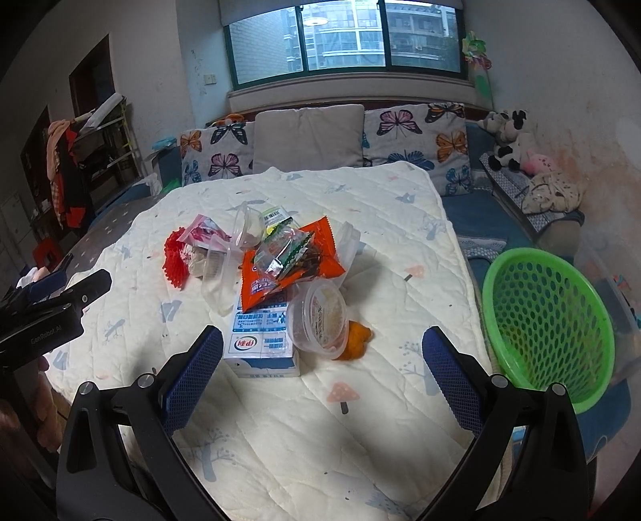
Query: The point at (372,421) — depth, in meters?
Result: Approx. 0.174 meters.
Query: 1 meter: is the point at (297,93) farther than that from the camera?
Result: Yes.
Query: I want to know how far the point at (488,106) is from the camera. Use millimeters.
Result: Approx. 1141 millimeters.
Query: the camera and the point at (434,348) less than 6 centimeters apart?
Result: No.
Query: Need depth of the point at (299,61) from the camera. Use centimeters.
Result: Approx. 158.9 centimeters.
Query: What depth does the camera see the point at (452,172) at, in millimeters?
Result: Approx. 1049 millimeters.
